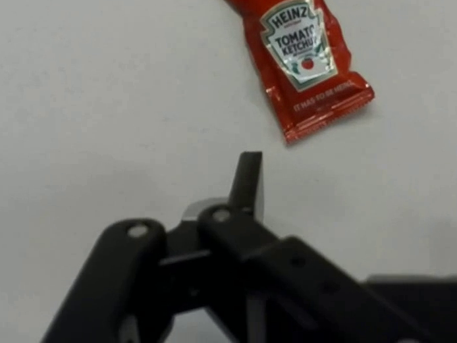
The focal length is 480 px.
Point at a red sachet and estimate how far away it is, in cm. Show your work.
Position in the image: (317, 91)
Opposite edges: (253, 59), (338, 24)
Size in the image = √((338 − 253)² + (59 − 24)²) = 92 px
Real size ≈ 3.6 cm
Distance from the camera = focal length × real size / size in the image = 480 × 3.6 / 92 = 18.8 cm
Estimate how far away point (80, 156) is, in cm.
18.0
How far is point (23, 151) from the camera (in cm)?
17.8
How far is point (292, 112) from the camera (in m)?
0.187
